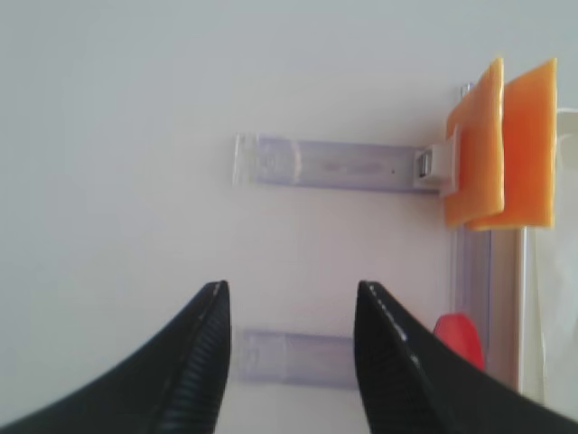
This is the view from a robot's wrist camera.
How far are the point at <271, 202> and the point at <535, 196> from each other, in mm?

172 mm

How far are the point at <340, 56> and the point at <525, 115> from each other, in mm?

145 mm

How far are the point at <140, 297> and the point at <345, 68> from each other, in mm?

230 mm

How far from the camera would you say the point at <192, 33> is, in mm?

351 mm

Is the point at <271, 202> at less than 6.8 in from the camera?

No

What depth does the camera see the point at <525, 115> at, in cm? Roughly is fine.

25 cm

